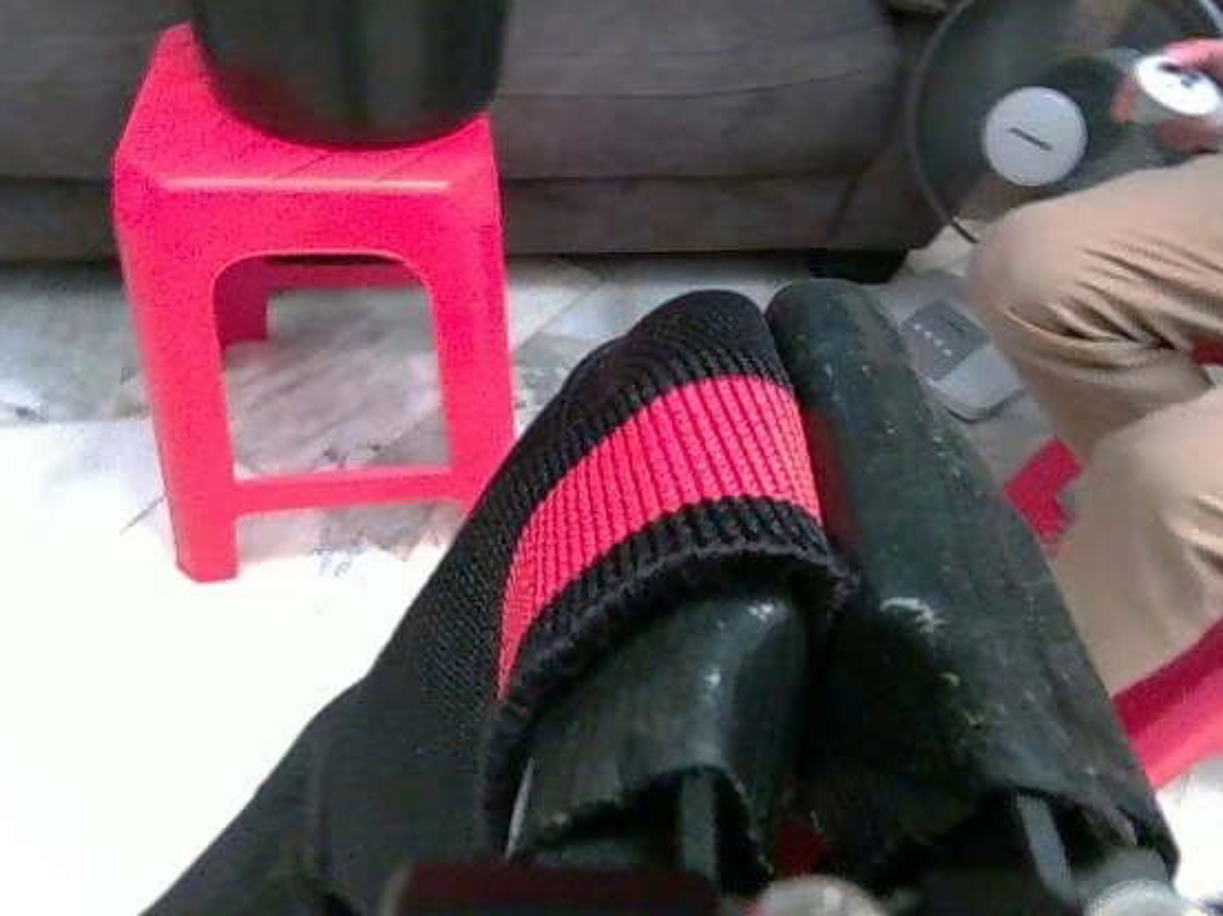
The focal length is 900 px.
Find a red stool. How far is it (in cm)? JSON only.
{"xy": [220, 198], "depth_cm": 60.7}
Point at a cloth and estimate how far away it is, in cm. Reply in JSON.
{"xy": [1213, 490], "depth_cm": 59.8}
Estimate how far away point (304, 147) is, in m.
0.64
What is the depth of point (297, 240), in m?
0.64
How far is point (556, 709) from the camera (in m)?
0.08
